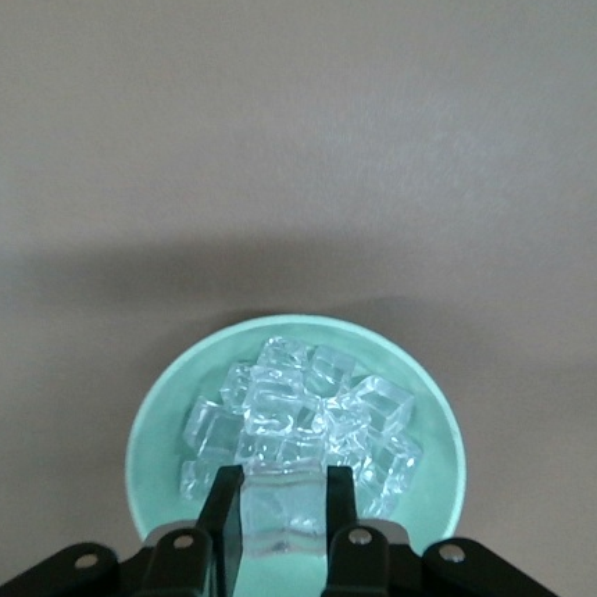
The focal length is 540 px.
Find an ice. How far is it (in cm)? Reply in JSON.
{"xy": [326, 375], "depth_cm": 23.5}
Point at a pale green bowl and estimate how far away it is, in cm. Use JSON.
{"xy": [278, 589], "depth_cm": 23.7}
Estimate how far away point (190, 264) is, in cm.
25.2
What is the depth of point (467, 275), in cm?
25.3
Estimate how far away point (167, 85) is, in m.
0.24
